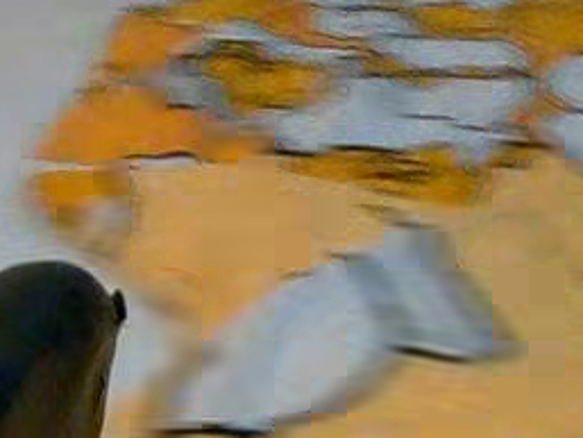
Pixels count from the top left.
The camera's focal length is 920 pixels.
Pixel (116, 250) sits 51 cm from the camera.
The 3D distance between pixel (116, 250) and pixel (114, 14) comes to 47 cm.
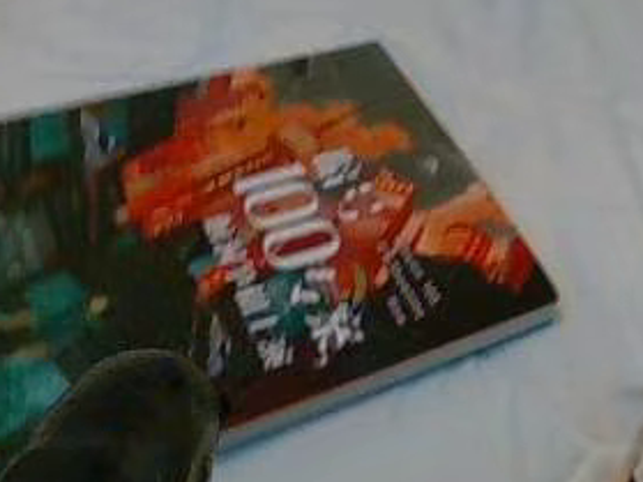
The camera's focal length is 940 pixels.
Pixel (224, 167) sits 35 cm from the camera.
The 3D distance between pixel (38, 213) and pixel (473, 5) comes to 20 cm.
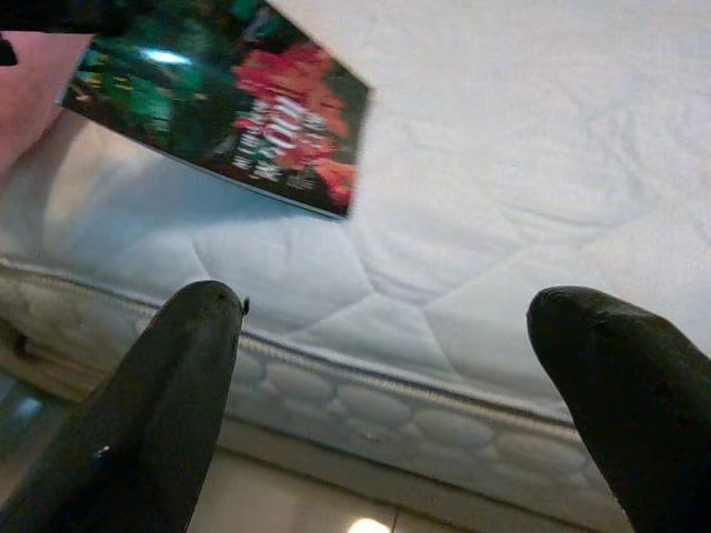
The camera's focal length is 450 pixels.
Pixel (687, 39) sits 44 cm from the camera.
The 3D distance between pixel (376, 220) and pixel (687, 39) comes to 37 cm.
